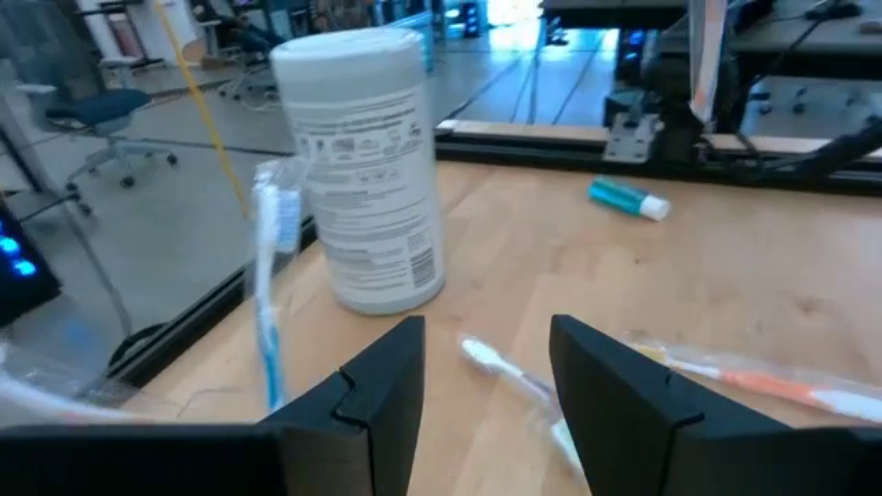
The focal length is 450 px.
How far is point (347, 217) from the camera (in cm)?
33.0
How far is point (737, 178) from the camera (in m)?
0.517
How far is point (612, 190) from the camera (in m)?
0.503
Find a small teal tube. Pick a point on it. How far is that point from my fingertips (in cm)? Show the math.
Where the fingertips would meet: pixel (486, 330), depth: about 11.0 cm
Small teal tube: pixel (613, 193), depth: about 50.2 cm
Ahead = object depth - fingertip depth = 50.2 - 11.0 = 39.2 cm
Right of the fingertips: about 18.1 cm
Down from the fingertips: about -8.5 cm
Distance = sqrt(ahead^2 + right^2 + down^2) = sqrt(39.2^2 + 18.1^2 + (-8.5)^2) = 44.0 cm
